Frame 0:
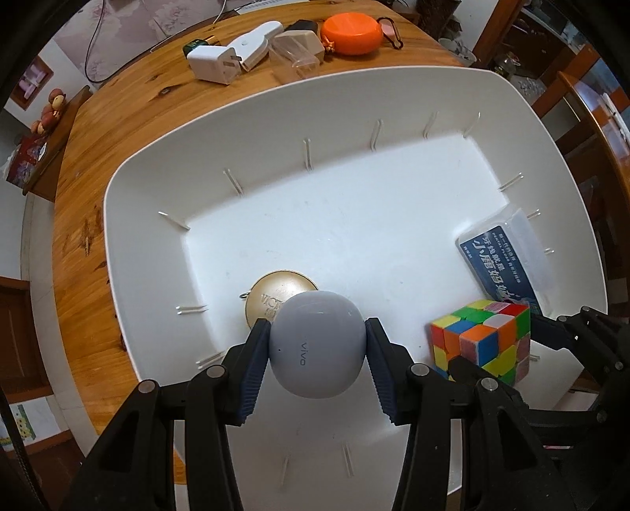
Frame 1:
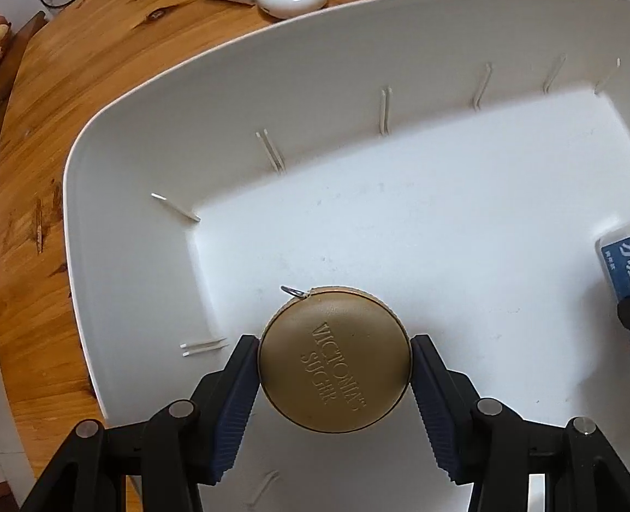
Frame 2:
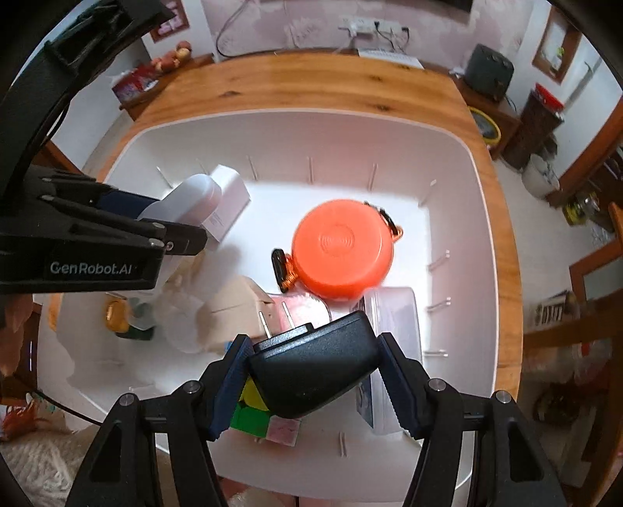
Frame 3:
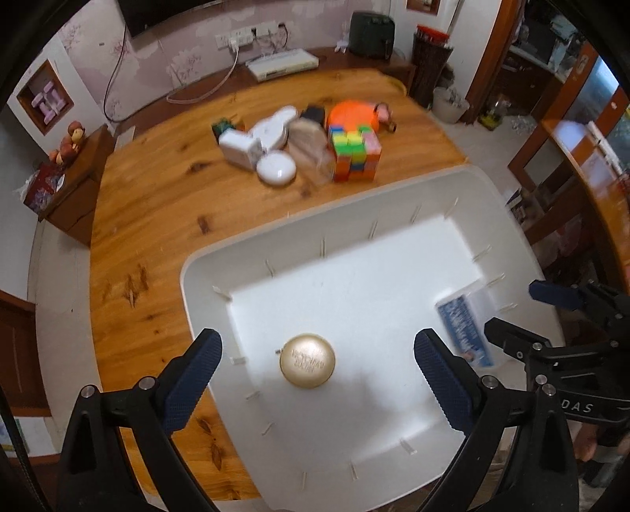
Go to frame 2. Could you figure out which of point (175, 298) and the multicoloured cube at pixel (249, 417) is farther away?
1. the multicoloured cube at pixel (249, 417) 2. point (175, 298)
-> 2. point (175, 298)
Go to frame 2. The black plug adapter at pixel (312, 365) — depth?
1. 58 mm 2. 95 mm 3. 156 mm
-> 2. 95 mm
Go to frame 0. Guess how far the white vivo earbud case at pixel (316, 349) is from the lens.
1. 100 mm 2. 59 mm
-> 1. 100 mm
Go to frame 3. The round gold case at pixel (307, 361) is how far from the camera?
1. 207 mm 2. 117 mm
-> 1. 207 mm
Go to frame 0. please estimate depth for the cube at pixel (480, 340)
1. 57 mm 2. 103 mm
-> 2. 103 mm
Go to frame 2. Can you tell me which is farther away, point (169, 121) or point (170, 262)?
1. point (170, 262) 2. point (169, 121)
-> 2. point (169, 121)
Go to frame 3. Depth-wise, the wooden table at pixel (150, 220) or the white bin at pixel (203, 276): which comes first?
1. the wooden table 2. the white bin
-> 2. the white bin
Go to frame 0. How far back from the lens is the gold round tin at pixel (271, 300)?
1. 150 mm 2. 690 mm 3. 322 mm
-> 1. 150 mm
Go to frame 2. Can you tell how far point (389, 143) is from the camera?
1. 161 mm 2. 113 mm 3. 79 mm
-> 1. 161 mm
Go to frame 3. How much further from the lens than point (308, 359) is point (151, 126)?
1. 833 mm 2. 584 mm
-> 2. 584 mm
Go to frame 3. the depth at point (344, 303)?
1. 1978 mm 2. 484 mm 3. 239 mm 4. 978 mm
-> 3. 239 mm
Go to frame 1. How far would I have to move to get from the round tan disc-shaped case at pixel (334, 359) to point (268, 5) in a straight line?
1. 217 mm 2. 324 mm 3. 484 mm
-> 1. 217 mm
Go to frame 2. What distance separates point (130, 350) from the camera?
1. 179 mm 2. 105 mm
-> 1. 179 mm
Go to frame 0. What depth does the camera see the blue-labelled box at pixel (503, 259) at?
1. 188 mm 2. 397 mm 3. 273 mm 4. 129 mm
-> 4. 129 mm
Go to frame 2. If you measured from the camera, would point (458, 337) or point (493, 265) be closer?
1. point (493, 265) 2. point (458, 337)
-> 1. point (493, 265)
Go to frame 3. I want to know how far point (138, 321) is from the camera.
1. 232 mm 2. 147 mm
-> 1. 232 mm
